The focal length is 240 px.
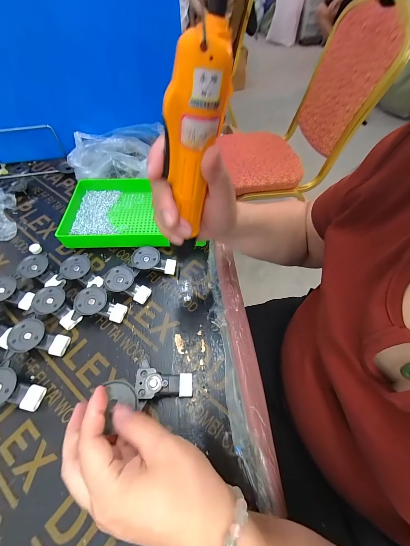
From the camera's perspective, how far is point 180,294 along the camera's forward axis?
1.211ft

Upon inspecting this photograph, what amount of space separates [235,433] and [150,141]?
1.843 feet

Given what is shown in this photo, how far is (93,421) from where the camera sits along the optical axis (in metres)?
0.191

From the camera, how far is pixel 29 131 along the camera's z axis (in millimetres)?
517

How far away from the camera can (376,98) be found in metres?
0.759

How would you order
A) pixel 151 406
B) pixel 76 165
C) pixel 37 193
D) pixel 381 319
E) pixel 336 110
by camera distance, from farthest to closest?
1. pixel 336 110
2. pixel 37 193
3. pixel 76 165
4. pixel 151 406
5. pixel 381 319

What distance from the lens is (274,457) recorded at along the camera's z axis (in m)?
0.259

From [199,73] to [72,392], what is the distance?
347mm

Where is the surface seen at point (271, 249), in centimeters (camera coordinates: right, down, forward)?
(10.1, -3.5, 36.5)

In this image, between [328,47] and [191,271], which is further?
[328,47]

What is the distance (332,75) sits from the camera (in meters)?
0.922

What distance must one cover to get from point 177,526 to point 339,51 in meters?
1.335

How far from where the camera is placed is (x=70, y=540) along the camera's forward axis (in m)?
0.227

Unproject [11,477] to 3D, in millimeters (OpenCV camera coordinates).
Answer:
(-202, 213, 251)

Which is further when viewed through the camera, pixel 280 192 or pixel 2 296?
pixel 280 192

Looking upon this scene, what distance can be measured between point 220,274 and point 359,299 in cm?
20.4

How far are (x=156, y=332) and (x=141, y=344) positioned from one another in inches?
0.99

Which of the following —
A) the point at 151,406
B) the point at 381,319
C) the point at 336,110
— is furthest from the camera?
the point at 336,110

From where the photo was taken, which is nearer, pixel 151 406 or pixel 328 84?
pixel 151 406

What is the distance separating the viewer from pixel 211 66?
149 millimetres

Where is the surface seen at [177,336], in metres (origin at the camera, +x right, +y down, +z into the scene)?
(-0.038, 0.088, 0.334)

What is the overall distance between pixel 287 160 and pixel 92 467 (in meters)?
1.178

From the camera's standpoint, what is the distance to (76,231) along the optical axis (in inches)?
16.52
